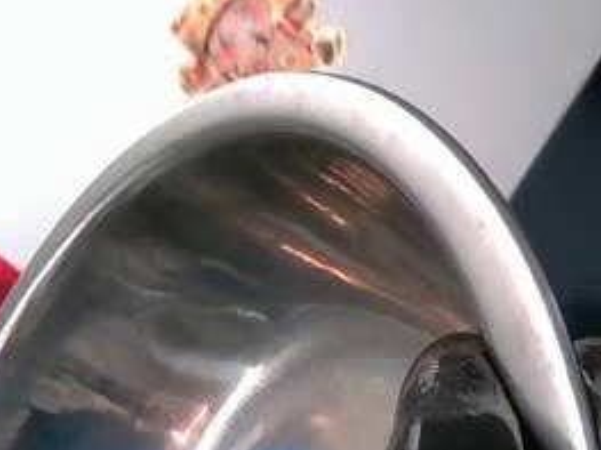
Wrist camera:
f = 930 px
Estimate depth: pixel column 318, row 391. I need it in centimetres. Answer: 16.9 centimeters
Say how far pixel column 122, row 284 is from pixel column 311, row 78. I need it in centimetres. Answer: 7.2 centimeters
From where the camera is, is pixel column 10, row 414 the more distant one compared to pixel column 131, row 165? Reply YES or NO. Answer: YES
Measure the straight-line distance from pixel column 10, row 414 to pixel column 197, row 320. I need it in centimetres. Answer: 4.3 centimeters
